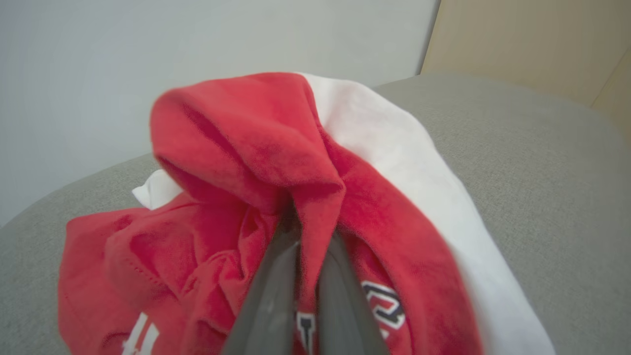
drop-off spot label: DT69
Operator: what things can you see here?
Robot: a red and white piece of fabric with some lettering, dark gripper fingers, a grey rounded surface and a pale wall behind it.
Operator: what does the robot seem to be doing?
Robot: picking up or handling clothing
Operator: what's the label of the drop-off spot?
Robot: it's DT69
Operator: Which one is more distant from the lens: the spot at column 130, row 116 or the light grey upholstered seat @ column 542, row 172?
Robot: It would be the spot at column 130, row 116.
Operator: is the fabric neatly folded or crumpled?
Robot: it's crumpled and bunched up.
